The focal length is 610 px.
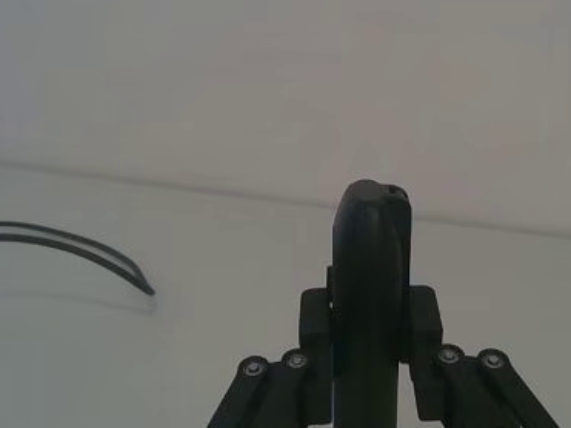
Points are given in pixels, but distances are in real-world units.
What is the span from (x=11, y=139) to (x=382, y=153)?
40.1 cm

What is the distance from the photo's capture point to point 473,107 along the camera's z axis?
19.64 inches

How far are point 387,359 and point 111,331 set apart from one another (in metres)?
0.286

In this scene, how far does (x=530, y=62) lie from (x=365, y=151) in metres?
0.162

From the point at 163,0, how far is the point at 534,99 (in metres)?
0.332

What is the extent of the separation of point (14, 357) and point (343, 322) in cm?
30.1

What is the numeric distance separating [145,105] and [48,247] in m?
0.169

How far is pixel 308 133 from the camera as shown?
55.9cm

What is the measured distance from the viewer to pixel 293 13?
0.507m

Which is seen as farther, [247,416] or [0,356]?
[0,356]

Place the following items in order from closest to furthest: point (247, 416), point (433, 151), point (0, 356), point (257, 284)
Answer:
point (247, 416), point (0, 356), point (257, 284), point (433, 151)

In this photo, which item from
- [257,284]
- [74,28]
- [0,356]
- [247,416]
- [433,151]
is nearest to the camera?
[247,416]

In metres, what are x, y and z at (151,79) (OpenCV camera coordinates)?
(-0.125, -0.128, 0.583)

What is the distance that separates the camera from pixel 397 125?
0.528 m

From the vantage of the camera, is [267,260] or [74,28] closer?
[267,260]

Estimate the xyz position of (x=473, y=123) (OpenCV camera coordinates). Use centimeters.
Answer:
(16.2, -7.7, 50.6)

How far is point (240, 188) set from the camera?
0.606 m

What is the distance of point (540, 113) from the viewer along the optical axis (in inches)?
19.01

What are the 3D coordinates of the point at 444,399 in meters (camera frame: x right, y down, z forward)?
(0.039, 0.045, 0.145)

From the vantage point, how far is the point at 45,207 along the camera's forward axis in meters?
0.579

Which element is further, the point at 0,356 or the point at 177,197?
the point at 177,197

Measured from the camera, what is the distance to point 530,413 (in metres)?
0.130

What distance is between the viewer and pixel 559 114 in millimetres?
479
